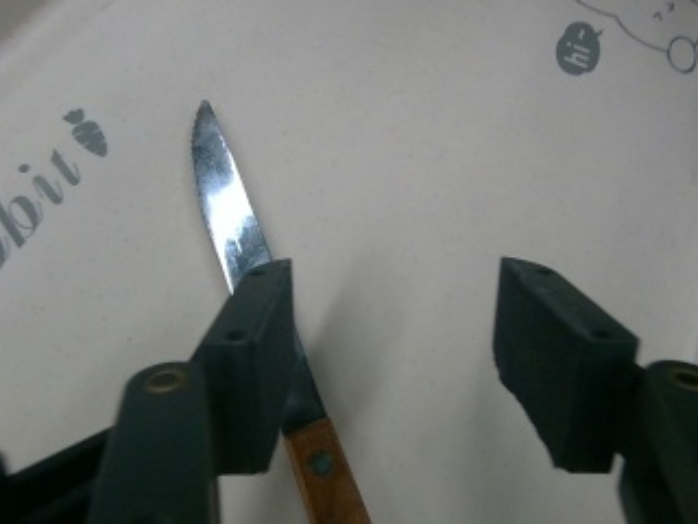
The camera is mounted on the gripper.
Prompt: Locate the knife with one point.
Response: (x=225, y=208)

